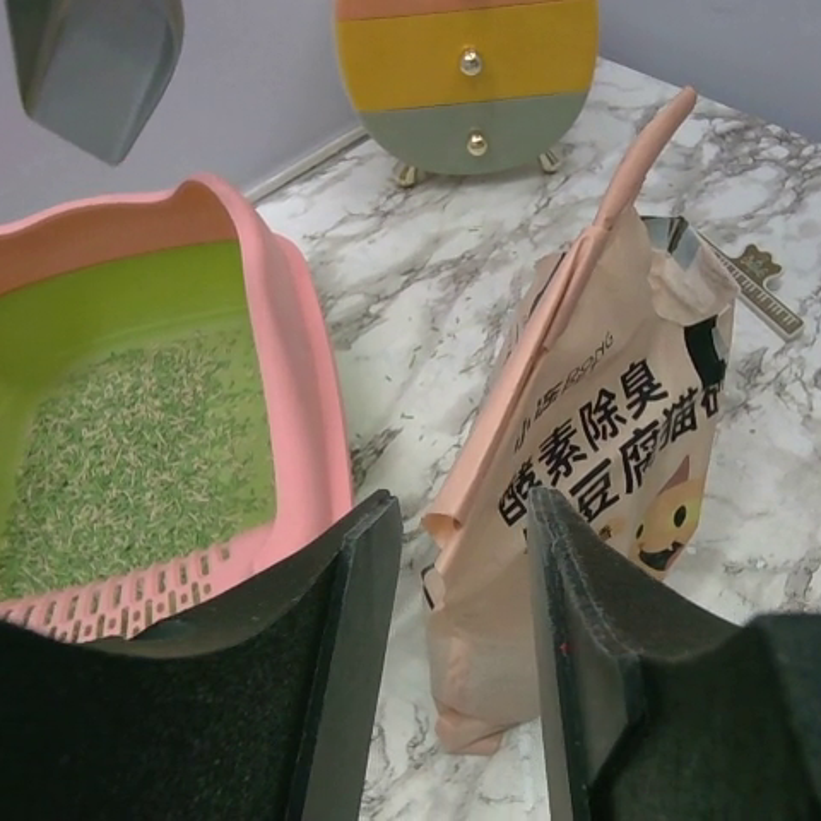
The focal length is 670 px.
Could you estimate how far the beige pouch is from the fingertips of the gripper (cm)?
15.1 cm
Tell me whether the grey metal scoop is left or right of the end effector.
Left
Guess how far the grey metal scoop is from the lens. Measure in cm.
34.6 cm
